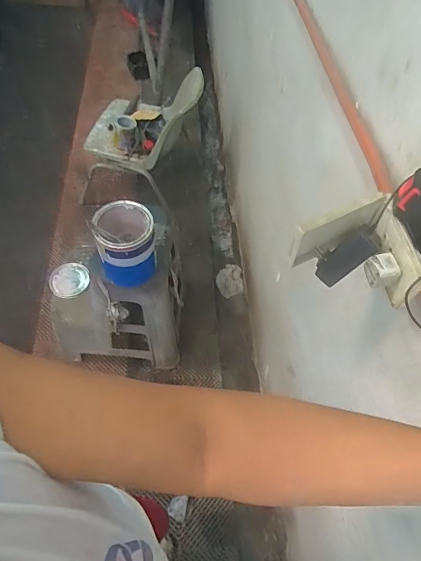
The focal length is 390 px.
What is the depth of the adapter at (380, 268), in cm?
50.3
